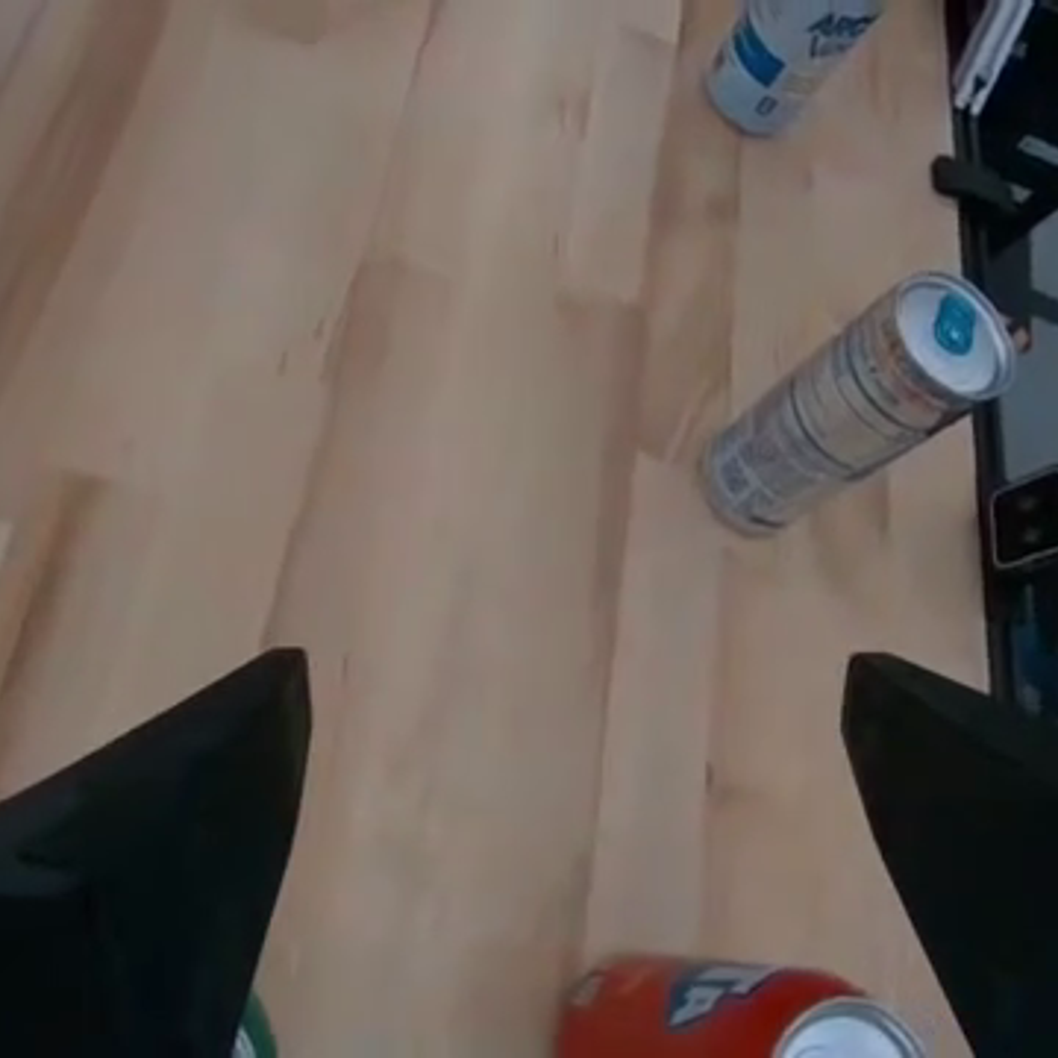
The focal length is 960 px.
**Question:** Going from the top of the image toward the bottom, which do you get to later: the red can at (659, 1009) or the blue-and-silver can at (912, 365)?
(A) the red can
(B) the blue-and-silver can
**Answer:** (A)

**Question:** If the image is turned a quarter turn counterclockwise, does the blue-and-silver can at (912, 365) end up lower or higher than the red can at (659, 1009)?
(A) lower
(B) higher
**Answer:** (B)

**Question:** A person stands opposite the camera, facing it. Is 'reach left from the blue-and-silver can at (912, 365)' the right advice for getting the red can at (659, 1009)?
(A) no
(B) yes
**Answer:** (A)

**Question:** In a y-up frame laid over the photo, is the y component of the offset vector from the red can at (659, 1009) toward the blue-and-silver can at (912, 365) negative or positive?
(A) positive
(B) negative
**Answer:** (A)

